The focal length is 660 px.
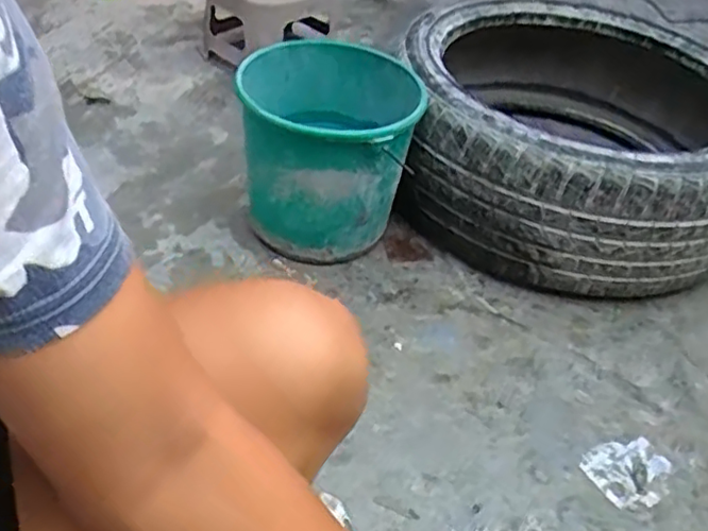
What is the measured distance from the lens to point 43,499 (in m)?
0.339

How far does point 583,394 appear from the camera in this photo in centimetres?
92.7

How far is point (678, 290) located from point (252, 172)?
2.312ft

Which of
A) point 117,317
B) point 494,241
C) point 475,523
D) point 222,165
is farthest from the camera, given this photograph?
point 222,165

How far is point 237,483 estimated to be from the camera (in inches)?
11.89

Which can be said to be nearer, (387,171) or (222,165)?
(387,171)

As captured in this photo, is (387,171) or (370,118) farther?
(370,118)

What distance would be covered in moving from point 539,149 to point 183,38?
949 millimetres

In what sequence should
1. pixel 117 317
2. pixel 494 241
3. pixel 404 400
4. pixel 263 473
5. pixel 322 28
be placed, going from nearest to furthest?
pixel 117 317
pixel 263 473
pixel 404 400
pixel 494 241
pixel 322 28

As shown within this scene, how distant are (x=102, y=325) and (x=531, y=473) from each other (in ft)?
2.234

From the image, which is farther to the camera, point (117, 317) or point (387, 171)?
point (387, 171)

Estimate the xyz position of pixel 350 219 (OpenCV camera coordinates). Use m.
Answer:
(-0.005, -0.068, 0.978)

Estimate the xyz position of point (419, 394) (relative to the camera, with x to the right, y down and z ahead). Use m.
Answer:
(0.088, 0.174, 0.896)

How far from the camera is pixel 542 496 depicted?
79.5cm

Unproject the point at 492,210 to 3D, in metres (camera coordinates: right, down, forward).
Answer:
(0.205, -0.081, 0.979)

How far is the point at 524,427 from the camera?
0.859m

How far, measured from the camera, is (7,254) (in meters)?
0.232

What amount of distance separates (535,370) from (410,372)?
6.78 inches

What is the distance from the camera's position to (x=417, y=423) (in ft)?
2.832

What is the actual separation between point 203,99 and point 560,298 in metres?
0.809

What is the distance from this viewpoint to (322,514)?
1.074ft

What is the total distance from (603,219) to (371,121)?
38.0cm

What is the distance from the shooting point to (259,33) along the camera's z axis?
1.342 meters
